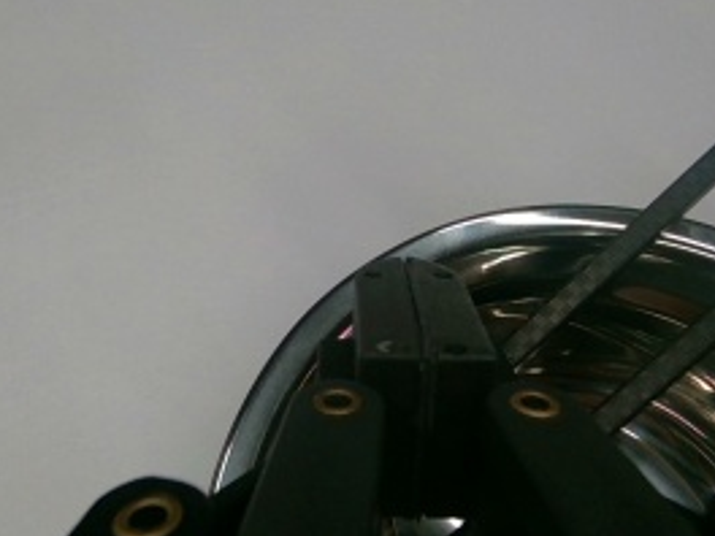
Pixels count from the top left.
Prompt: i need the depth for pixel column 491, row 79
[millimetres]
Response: 225 millimetres.

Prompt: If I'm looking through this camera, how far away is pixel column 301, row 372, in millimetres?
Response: 114 millimetres.

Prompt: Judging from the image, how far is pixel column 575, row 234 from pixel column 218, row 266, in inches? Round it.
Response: 5 inches.

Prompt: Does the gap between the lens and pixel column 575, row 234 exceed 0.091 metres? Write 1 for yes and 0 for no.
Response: 1

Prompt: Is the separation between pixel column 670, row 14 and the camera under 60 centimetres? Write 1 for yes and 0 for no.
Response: 1

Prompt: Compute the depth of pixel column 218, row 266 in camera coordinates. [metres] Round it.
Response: 0.19 metres.

